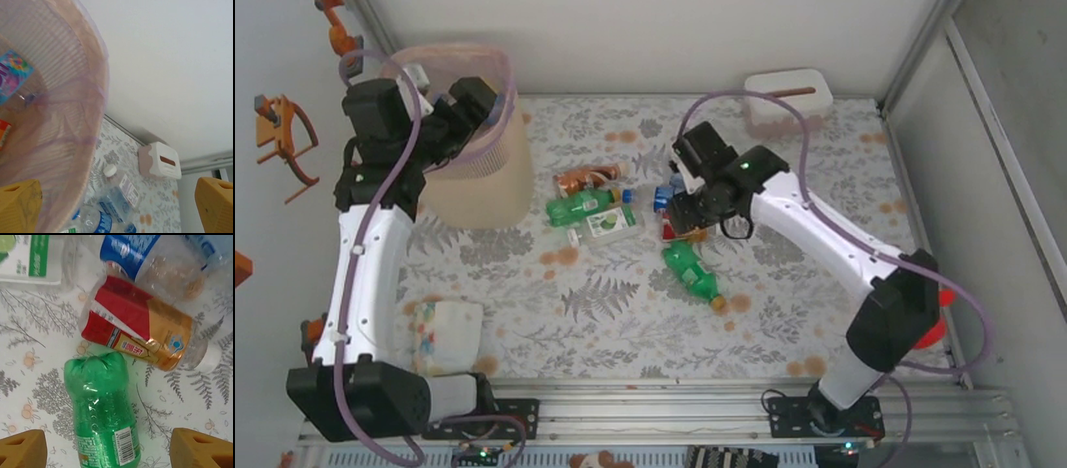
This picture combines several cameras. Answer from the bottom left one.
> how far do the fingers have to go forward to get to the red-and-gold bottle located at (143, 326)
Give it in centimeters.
12.3
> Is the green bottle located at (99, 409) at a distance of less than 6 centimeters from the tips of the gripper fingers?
no
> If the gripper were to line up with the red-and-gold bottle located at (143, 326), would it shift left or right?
right
